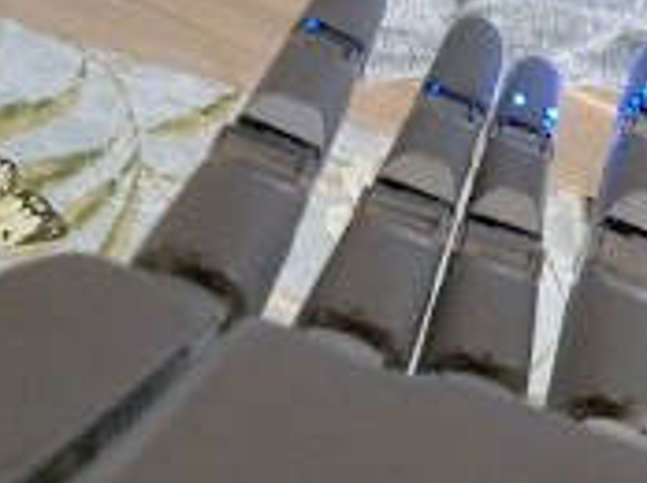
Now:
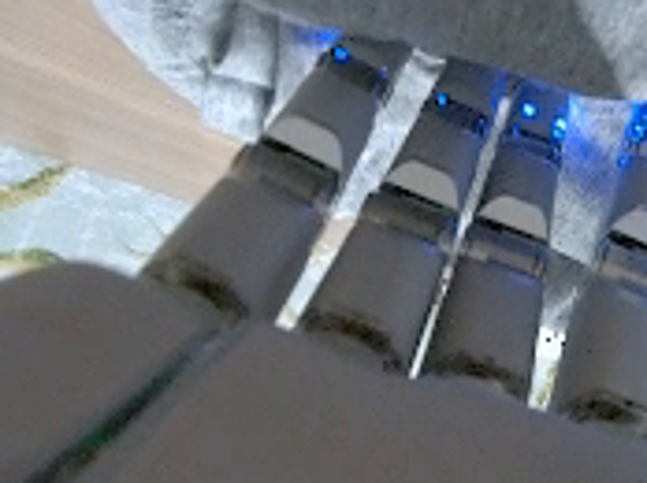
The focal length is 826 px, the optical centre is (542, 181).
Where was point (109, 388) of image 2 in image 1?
on the gripper
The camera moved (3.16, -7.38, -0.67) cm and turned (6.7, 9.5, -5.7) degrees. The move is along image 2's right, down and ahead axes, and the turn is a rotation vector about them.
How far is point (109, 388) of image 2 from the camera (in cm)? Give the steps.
In image 1: it moves with the camera, so can't triangulate
Depth ≈ 6.5 cm
